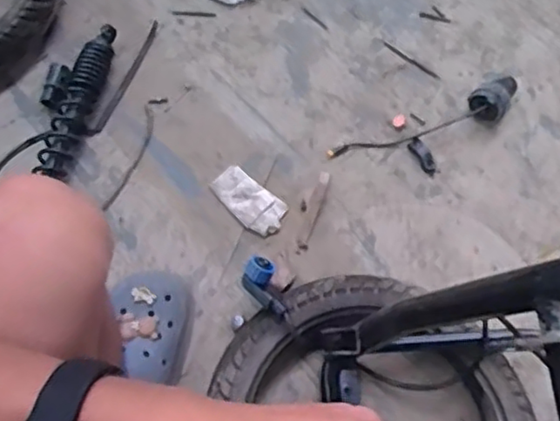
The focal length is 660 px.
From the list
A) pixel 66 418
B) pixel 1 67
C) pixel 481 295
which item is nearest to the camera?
pixel 66 418

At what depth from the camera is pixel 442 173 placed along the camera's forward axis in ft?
2.999

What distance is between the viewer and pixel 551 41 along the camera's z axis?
3.274 ft

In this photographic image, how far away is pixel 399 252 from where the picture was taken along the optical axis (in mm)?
875

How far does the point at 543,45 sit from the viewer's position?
39.14 inches

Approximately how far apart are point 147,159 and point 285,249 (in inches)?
8.61

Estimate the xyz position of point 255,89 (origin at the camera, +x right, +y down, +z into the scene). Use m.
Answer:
(-0.035, -0.173, 0.928)

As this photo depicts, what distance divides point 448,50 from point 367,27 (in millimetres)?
123

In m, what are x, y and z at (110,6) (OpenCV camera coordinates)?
(-0.259, -0.310, 0.965)

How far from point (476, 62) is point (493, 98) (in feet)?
0.315

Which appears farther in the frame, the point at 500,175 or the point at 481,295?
the point at 500,175

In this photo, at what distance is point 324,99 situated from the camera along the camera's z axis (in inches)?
36.89

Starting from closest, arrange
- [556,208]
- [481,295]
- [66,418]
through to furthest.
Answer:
1. [66,418]
2. [481,295]
3. [556,208]

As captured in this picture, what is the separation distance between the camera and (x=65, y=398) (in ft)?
1.020

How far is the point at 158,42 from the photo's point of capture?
3.001 ft

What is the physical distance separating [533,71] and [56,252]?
81.0 cm

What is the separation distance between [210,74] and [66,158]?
233 mm

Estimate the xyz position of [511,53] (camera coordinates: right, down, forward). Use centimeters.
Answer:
(34.2, -23.3, 98.5)

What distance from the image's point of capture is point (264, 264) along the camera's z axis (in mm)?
768

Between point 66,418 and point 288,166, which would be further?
point 288,166

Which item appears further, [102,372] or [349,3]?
[349,3]

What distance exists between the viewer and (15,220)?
1.246 feet

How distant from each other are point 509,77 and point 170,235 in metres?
0.525
